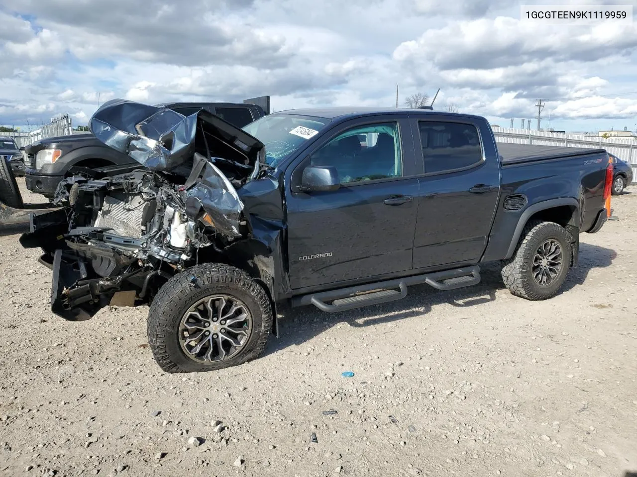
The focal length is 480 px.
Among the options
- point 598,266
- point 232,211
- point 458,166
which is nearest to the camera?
point 232,211

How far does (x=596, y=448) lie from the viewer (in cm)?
286

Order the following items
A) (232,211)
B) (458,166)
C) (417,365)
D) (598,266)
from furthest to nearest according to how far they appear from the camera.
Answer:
(598,266), (458,166), (417,365), (232,211)

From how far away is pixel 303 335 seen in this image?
435 cm

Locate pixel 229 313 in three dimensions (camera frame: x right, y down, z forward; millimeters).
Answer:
(-668, 563, 3637)

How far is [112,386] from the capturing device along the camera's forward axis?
346 centimetres

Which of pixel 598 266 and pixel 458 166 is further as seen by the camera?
pixel 598 266

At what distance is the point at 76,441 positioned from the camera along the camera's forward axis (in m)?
2.84

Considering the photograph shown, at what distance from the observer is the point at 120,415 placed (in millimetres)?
3131

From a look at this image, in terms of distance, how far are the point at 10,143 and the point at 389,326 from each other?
19745 millimetres

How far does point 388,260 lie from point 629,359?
2.13m

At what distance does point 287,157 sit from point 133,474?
2.40 m

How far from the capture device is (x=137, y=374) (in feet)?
11.9

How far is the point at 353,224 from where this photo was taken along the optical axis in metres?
3.96

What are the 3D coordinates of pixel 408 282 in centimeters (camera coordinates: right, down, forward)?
(82, 41, 440)

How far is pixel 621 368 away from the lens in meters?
3.85

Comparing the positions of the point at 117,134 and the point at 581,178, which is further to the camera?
the point at 581,178

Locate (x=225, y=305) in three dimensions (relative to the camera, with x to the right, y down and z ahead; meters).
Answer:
(-0.70, 0.50, 3.63)

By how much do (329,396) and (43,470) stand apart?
5.75 feet

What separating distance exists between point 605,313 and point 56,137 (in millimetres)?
8580

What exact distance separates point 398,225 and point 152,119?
2182 mm

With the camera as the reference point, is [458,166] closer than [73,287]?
No

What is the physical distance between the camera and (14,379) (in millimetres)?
3494
